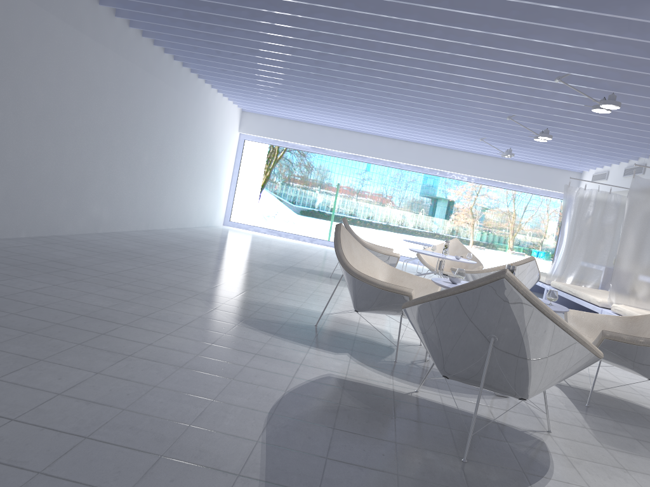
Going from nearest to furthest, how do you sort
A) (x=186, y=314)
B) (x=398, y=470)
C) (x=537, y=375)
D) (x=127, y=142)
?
(x=398, y=470), (x=537, y=375), (x=186, y=314), (x=127, y=142)

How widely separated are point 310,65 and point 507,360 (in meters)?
5.20

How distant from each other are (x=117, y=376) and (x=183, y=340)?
703 mm

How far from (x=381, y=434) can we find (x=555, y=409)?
4.40ft

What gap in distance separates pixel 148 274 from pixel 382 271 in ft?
6.58

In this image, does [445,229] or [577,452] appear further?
[445,229]

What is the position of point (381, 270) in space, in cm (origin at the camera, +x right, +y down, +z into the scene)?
(42, 20, 418)

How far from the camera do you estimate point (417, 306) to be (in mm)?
2454

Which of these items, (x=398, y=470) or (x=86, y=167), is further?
(x=86, y=167)

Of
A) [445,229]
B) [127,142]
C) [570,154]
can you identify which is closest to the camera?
[127,142]

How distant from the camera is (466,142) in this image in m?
10.3

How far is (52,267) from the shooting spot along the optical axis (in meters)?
4.27

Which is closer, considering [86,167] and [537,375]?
[537,375]

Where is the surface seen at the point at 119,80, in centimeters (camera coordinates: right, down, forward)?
(-241, -191, 660)

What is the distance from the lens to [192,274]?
203 inches

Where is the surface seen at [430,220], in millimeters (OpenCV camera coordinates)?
(2476, -546, 13268)

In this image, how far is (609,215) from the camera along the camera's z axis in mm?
8473

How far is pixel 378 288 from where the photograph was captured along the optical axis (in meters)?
3.40

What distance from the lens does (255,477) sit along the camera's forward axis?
1737 mm

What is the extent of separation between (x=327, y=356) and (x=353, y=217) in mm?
10279

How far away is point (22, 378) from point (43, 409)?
30 cm

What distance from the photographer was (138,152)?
7439 mm

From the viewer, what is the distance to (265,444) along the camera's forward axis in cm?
197
